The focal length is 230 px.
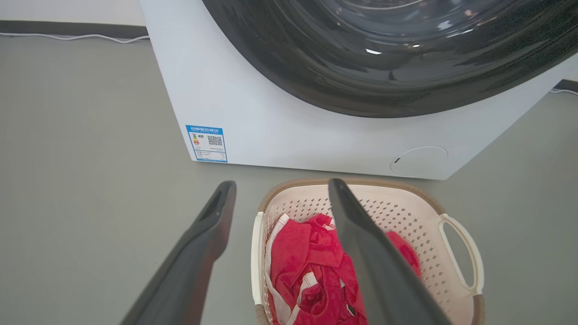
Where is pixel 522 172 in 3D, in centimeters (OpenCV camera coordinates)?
(75.6, 3.1, 73.5)

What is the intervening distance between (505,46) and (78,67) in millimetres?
1143

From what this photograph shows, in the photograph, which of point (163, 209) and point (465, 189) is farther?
point (465, 189)

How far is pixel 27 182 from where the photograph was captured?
50.7cm

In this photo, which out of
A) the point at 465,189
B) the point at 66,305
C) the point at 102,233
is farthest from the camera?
the point at 465,189

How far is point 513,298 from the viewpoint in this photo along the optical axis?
1.565ft

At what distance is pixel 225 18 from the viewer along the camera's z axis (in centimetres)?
28.8

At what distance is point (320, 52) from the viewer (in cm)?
31.9

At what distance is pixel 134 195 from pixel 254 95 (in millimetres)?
370

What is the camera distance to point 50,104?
0.664 metres

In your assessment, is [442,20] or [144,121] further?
[144,121]

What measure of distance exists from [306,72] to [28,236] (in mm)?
633

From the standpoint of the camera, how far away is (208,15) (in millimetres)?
312

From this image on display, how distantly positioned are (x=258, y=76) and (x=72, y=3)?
43.93 inches

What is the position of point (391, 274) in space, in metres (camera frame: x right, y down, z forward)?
(0.028, 0.031, 0.063)

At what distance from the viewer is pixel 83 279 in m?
0.404

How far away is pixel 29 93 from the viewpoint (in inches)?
26.73

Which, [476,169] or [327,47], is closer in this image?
[327,47]

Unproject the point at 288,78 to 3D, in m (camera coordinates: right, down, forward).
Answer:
(-0.001, -0.121, 0.339)

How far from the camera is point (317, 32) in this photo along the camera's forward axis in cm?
30.7

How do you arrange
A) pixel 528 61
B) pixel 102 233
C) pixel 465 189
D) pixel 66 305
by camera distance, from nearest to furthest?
1. pixel 528 61
2. pixel 66 305
3. pixel 102 233
4. pixel 465 189

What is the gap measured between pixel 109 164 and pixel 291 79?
51.9cm

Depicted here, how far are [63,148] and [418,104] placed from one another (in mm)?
814
